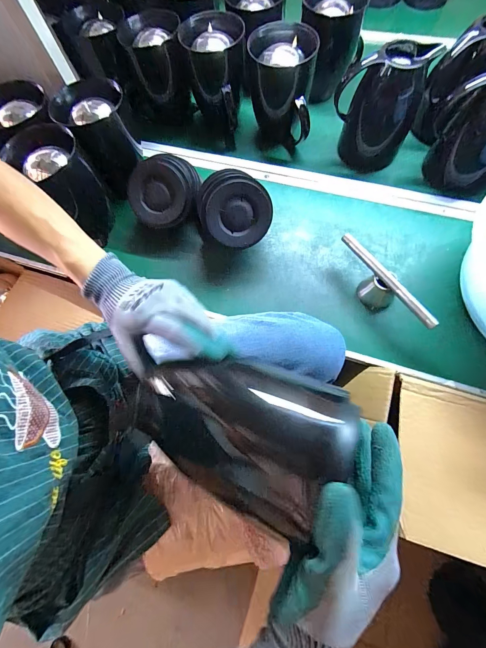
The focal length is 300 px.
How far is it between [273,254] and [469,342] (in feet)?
1.205

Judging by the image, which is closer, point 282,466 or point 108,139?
point 282,466

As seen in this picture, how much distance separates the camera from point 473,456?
1.462ft

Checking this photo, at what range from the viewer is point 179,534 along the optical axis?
1.216 ft

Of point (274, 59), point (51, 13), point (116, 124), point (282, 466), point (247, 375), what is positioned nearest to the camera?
point (282, 466)

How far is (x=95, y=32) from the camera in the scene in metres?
0.562

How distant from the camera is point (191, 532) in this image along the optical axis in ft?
1.209

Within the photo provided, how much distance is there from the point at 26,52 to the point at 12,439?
0.710 metres

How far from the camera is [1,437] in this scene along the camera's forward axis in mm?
253

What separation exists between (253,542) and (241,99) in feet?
2.605

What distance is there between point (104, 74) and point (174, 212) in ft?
1.397

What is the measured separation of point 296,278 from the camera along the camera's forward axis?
56.4 cm

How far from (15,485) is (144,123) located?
2.700ft

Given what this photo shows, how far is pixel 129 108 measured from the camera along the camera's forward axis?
0.695m

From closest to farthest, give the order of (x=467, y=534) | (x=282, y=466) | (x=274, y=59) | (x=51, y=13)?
1. (x=282, y=466)
2. (x=467, y=534)
3. (x=274, y=59)
4. (x=51, y=13)

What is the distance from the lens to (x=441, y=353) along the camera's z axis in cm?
52.3

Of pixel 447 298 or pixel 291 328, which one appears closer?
pixel 291 328

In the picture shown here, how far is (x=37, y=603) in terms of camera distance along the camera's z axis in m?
0.390

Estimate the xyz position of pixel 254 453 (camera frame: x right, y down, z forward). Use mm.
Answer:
(9, 102, 259)

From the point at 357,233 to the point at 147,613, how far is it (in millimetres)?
1323

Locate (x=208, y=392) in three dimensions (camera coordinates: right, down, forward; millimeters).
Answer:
(-32, 60, 286)

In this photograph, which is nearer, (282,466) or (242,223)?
(282,466)

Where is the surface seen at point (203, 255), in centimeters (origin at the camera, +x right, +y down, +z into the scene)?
(-7.9, -14.3, 58.7)
